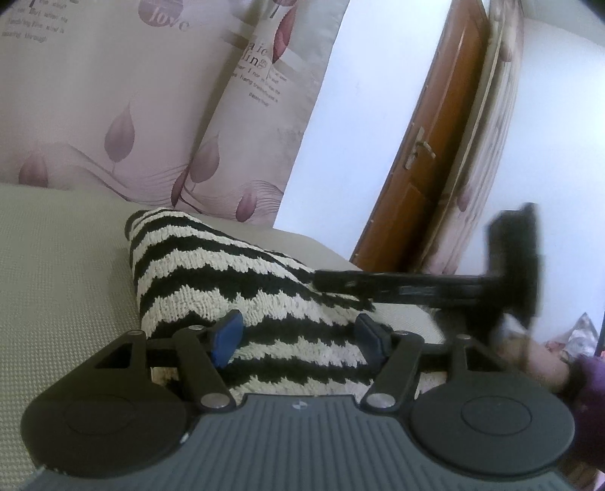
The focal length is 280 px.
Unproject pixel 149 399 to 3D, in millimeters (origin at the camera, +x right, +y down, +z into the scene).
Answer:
(-37, 37, 56)

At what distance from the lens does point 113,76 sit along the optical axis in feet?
1.002

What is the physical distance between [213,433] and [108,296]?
0.178 m

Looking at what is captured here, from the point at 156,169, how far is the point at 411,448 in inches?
20.27

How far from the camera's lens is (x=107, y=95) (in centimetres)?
31.6

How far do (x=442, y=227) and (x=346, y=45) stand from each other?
2.883ft

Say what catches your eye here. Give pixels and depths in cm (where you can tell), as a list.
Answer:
- black-and-cream zigzag knit garment (212, 272)
- brown door (427, 151): 99.9 cm

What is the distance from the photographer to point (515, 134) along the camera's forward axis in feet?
3.805

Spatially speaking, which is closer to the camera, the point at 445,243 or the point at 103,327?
the point at 103,327

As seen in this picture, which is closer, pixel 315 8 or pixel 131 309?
pixel 131 309

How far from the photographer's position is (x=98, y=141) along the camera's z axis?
1.130 feet

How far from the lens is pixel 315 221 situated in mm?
789

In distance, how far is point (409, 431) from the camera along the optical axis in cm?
5.0

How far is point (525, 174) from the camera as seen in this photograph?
116.1 centimetres

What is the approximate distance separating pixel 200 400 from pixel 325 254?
0.591 meters

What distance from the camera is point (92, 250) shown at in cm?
22.1

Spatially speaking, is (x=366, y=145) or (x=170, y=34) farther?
(x=366, y=145)

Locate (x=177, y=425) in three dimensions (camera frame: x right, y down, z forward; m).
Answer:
(-0.027, 0.039, 0.049)
